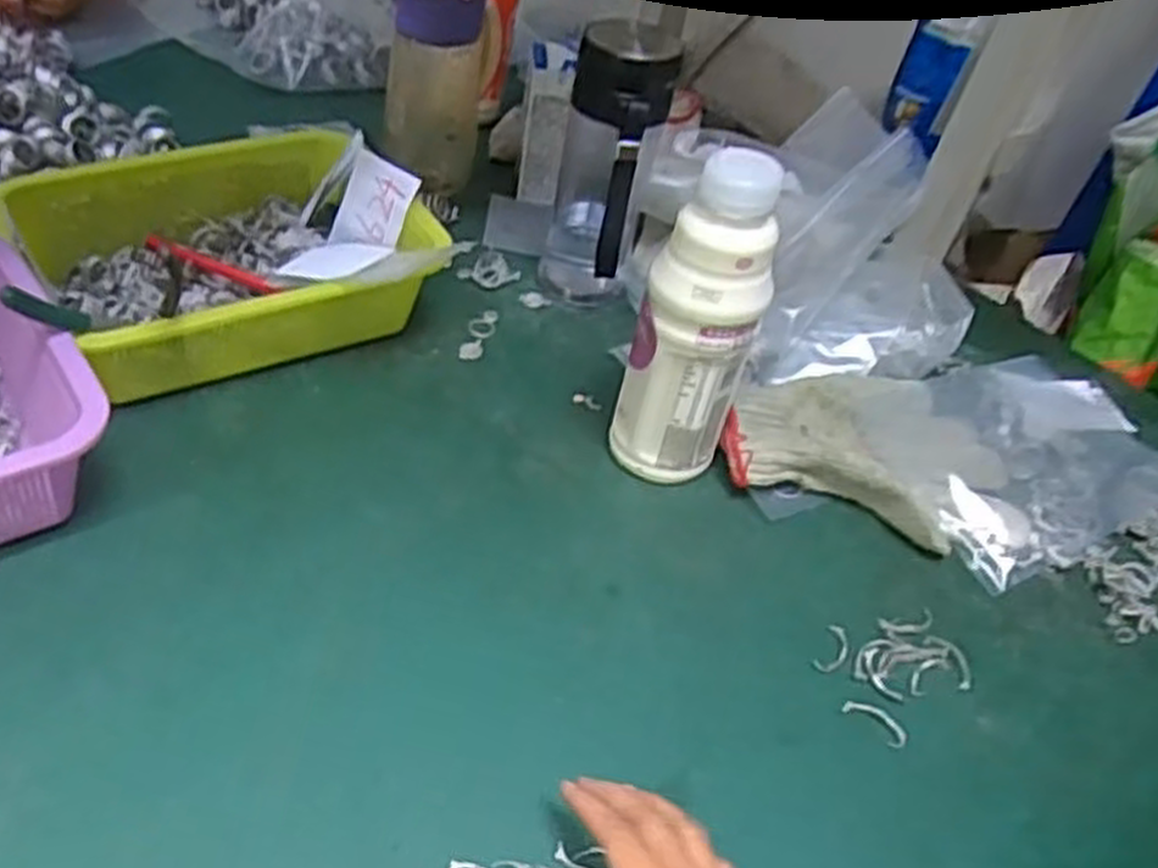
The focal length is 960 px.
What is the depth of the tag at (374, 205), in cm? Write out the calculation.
Edge pixels: (369, 149), (336, 245)
True size ≈ 7.0 cm
Size in pixels = √((369 - 336)² + (245 - 149)²) = 102 px
Depth = focal length · true size / size in pixels = 960 · 7.0 / 102 = 65.9 cm
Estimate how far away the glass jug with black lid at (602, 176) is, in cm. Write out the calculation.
Edge pixels: (640, 19), (569, 301)
True size ≈ 20.3 cm
Size in pixels = √((640 - 569)² + (301 - 19)²) = 291 px
Depth = focal length · true size / size in pixels = 960 · 20.3 / 291 = 67.0 cm
